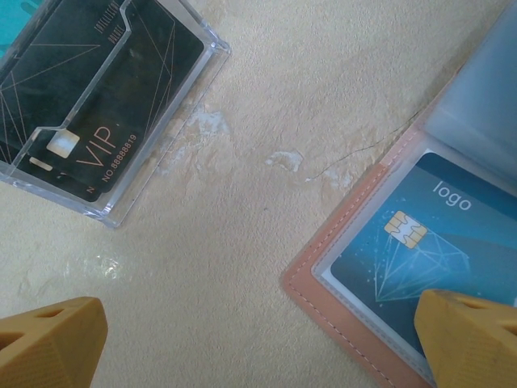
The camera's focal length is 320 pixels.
Question: Relative to the point where the closed fingertips meet, find the position of the wallet along the camera axes x right, y forward, z up. Give the answer in cm.
Answer: 2.4, 2.1, 1.0

Question: What is the position of the blue card expressed in the camera frame? Axes: x right, y forward, z up. Answer in cm.
Answer: 4.9, 10.3, -1.7

